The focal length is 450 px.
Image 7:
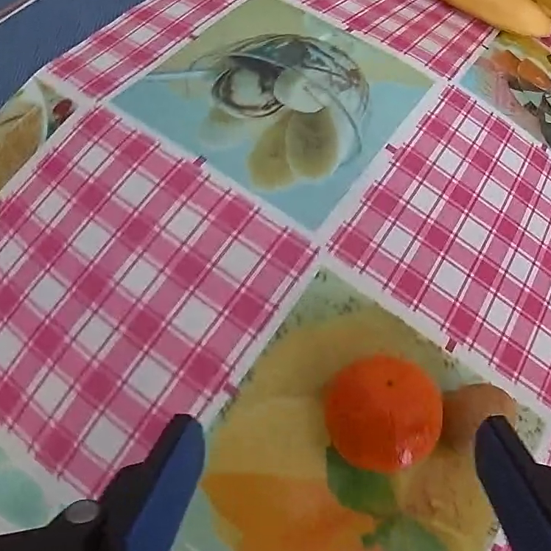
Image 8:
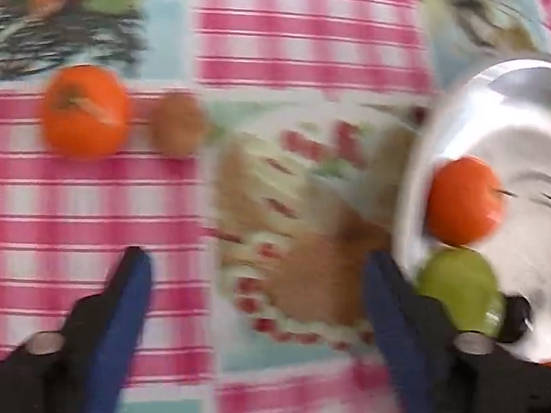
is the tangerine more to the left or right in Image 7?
right
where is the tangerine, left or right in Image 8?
left
